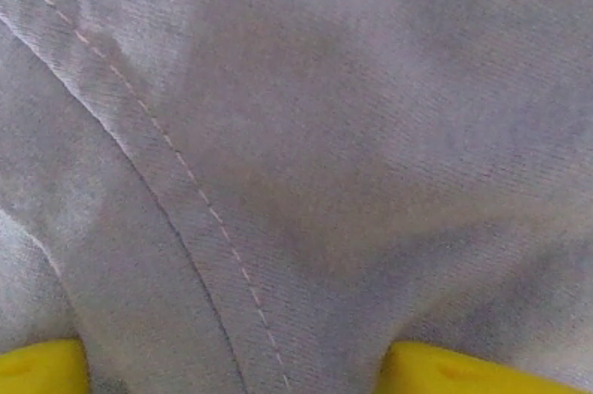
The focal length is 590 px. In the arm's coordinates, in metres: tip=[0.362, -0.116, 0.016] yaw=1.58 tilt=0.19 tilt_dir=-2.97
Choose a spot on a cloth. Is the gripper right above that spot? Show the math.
Cloth: pixel (190, 169)
Going straight down, the gripper lands at: (233, 373)
Gap right in the picture ≈ -0.006 m
Gap up in the picture ≈ 0.034 m
Picture right, in the arm's axes = (cos(yaw), sin(yaw)) = (cos(1.58), sin(1.58)) = (-0.009, 1.000)
Picture up, in the arm's axes = (-sin(yaw), cos(yaw)) = (-1.000, -0.009)
Move = gap right × picture right + gap up × picture up = -0.006 × (-0.009, 1.000) + 0.034 × (-1.000, -0.009) = (-0.034, -0.006) m
New position = tip + move = (0.362, -0.116) + (-0.034, -0.006) = (0.328, -0.122) m
Length of the move = √((-0.034)² + (-0.006)²) = 0.035 m
Lined up (within 0.02 m)? 0.035 ≥ 0.02, so no
